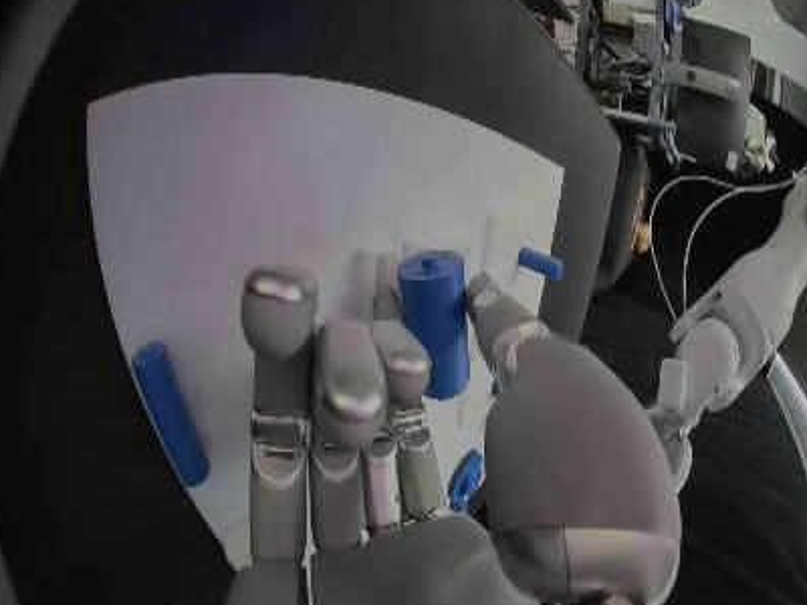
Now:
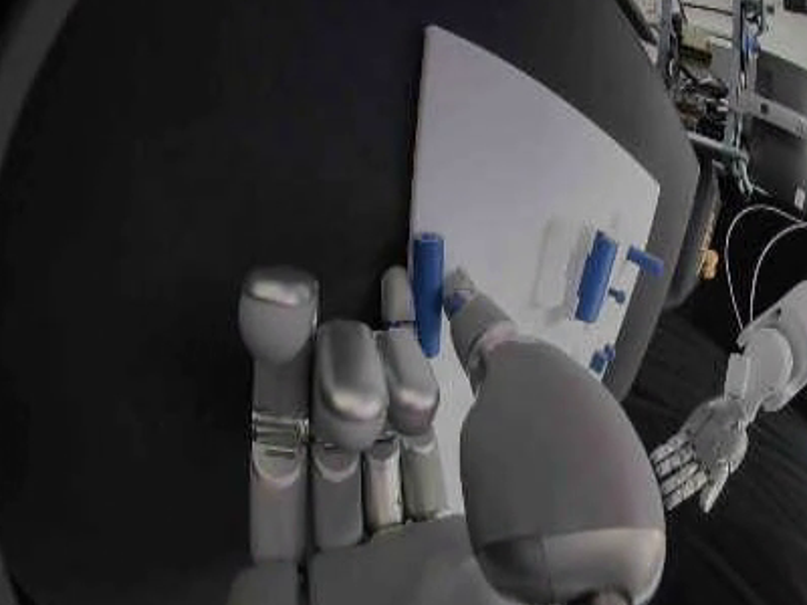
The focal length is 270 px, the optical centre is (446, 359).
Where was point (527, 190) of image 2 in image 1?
[295, 239]
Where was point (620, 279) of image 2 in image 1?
[513, 292]
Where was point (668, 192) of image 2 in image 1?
[576, 181]
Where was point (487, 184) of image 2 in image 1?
[219, 260]
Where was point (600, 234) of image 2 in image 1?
[441, 260]
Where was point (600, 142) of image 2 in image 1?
[438, 129]
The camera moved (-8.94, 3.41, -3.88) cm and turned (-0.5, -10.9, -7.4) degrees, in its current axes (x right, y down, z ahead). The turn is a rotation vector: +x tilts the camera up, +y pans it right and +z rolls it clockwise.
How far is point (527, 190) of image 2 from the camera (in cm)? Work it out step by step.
Same point in image 1: (295, 239)
Lens distortion: too large to triangulate
Estimated depth ~ 15.1 cm
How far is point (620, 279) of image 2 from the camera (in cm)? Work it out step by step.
Same point in image 1: (513, 292)
Lens distortion: too large to triangulate
Estimated depth ~ 28.8 cm
